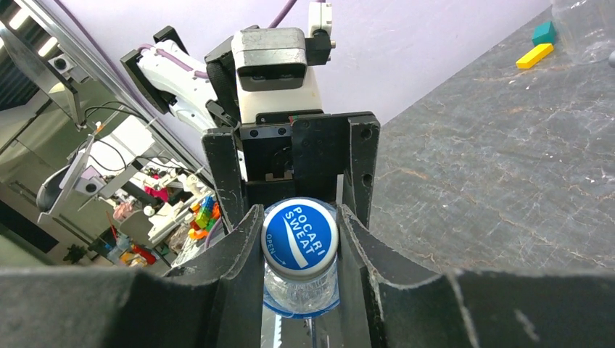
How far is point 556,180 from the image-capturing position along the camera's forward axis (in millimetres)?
337

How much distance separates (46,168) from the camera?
186.98 inches

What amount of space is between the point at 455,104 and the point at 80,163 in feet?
2.46

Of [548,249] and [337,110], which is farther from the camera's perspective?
[337,110]

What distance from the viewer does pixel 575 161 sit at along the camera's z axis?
0.34 meters

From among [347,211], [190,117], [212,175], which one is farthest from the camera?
[190,117]

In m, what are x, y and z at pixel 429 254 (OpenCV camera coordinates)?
(0.149, 0.095, 0.376)

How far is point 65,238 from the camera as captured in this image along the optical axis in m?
5.29

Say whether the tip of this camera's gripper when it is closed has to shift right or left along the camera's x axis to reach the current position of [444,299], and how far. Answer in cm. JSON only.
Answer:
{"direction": "right", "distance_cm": 2.0}

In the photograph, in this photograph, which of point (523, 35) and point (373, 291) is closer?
point (373, 291)

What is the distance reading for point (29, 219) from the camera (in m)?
5.01

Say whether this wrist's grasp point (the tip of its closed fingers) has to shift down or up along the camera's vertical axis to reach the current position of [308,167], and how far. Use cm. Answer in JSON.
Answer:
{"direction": "up", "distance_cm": 2.2}

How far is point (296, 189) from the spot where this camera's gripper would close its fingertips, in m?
0.09

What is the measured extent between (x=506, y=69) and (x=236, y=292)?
67.4 cm

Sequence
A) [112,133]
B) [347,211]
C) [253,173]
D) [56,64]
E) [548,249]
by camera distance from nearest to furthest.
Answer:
[347,211], [253,173], [548,249], [56,64], [112,133]

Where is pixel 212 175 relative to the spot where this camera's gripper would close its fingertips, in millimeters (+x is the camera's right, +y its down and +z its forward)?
(-60, -17, 57)

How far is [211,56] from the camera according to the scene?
26.3 cm

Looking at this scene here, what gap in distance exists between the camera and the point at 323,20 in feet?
0.65

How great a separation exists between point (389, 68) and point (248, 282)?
2.548 feet

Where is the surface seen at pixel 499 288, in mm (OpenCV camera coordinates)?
(21, 12, 33)

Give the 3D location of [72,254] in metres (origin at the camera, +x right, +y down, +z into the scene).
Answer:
(-4.035, 1.369, 5.376)

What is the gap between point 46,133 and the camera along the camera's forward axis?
458.6 centimetres

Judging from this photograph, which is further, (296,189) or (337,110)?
(337,110)

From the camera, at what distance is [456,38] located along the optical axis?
0.75 m

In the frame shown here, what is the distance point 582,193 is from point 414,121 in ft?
1.25

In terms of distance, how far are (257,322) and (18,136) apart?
6.09 meters

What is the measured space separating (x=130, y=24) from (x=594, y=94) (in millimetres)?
863
